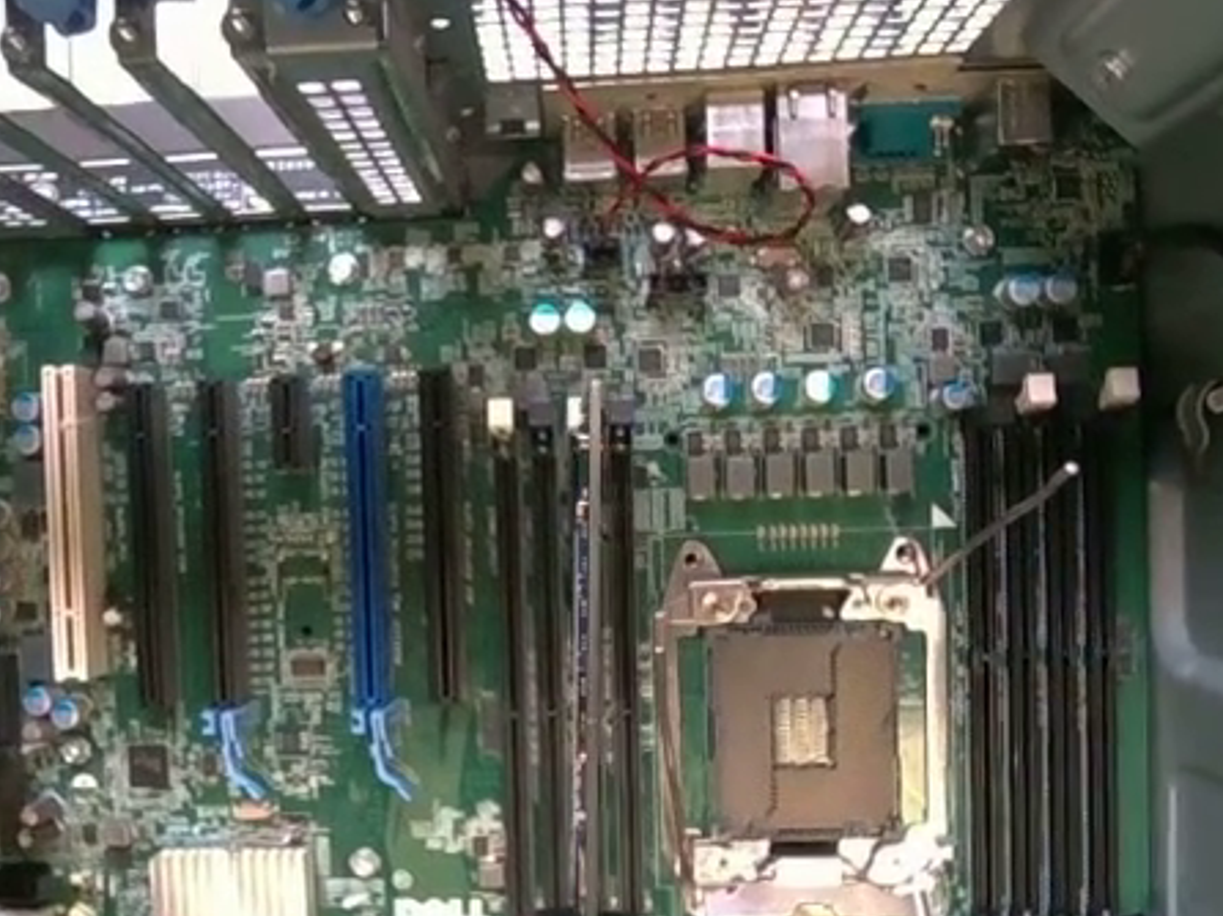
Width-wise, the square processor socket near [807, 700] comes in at 0.05 metres.
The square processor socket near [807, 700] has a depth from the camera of 0.29 metres.
